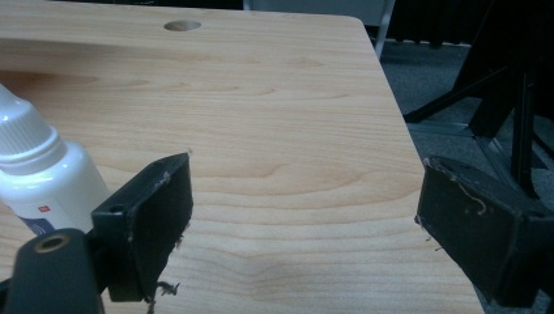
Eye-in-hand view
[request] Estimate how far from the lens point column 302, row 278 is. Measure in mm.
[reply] 130
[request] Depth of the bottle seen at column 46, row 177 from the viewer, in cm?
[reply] 10.1
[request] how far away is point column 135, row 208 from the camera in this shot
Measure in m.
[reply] 0.063
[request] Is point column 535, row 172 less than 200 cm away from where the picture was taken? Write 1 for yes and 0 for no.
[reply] 1
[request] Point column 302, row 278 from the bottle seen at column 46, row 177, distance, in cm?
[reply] 11.0
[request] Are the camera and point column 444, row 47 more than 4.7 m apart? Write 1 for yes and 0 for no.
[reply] 0
